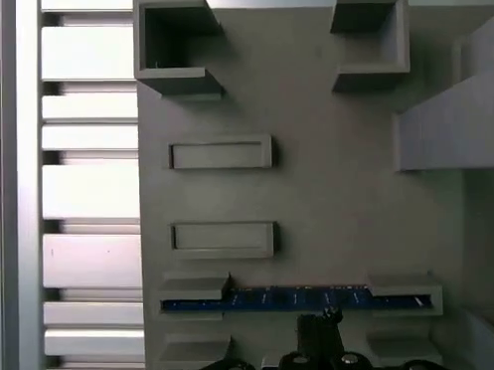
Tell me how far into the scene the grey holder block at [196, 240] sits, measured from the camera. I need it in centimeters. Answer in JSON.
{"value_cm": 21.0}

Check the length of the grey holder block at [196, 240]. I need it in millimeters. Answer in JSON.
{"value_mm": 54}

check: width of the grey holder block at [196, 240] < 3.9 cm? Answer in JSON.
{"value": true}

